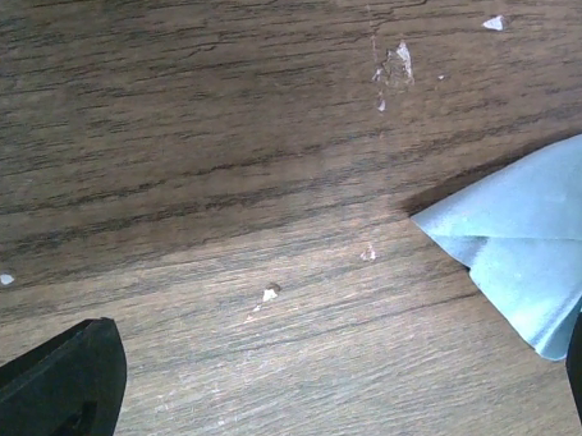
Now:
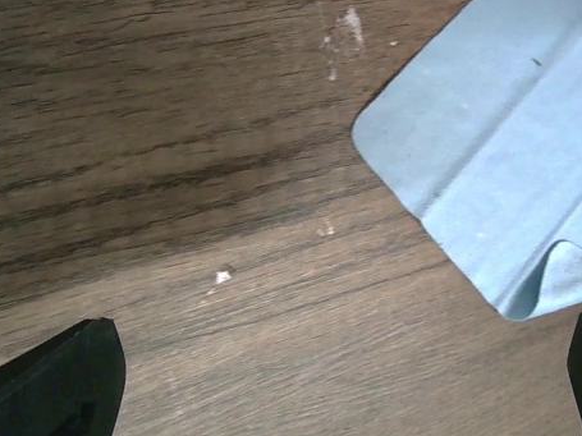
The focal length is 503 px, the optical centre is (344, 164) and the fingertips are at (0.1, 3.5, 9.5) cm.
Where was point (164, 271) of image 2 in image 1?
[215, 286]
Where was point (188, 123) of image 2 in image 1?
[245, 147]
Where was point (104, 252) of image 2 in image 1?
[161, 265]
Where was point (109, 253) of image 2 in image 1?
[166, 267]
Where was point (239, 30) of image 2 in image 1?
[297, 60]
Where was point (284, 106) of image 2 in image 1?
[335, 134]
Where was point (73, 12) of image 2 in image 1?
[148, 40]
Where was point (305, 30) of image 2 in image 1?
[358, 62]
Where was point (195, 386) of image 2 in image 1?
[237, 399]
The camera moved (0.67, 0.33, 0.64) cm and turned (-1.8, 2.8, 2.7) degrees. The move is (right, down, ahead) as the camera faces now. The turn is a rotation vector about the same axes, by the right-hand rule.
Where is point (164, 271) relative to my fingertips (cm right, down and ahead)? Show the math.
In image 1: (215, 286)
Lens distortion: small
With the camera's turn undone = (215, 286) rotated by (1.8, -2.8, -2.7) degrees = (195, 277)
Shift in x = 195 - 164 = 31 px
Pixels from centre = 195 - 344 = -149 px
Depth = (focal length * move right - pixels from centre * move ahead) / shift = (503 * 0.67 - (-149) * 0.64) / 31 = (337.01 - (-95.36)) / 31 = 432.37 / 31 = 13.9 cm
Right of the camera = (x - centre x) * depth / focal length = (164 - 344) * 13.9 / 503 = -5.0 cm
Down from the camera = (y - centre y) * depth / focal length = (271 - 164) * 13.9 / 503 = 3.0 cm
Offset = (right, down, depth) - fingertips = (-5.0, 3.0, 13.9) - (0.1, 3.5, 9.5) = (-5.1, -0.5, 4.4) cm
Would closing now pinch that exact spot? no
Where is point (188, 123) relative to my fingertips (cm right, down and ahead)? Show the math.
In image 1: (245, 147)
Lens distortion: small
With the camera's turn undone = (245, 147) rotated by (1.8, -2.8, -2.7) degrees = (218, 136)
Shift in x = 218 - 188 = 30 px
Pixels from centre = 218 - 344 = -126 px
Depth = (focal length * move right - pixels from centre * move ahead) / shift = (503 * 0.67 - (-126) * 0.64) / 30 = (337.01 - (-80.64)) / 30 = 417.65 / 30 = 13.9 cm
Right of the camera = (x - centre x) * depth / focal length = (188 - 344) * 13.9 / 503 = -4.3 cm
Down from the camera = (y - centre y) * depth / focal length = (123 - 164) * 13.9 / 503 = -1.1 cm
Offset = (right, down, depth) - fingertips = (-4.3, -1.1, 13.9) - (0.1, 3.5, 9.5) = (-4.4, -4.6, 4.4) cm
Would closing now pinch that exact spot? no
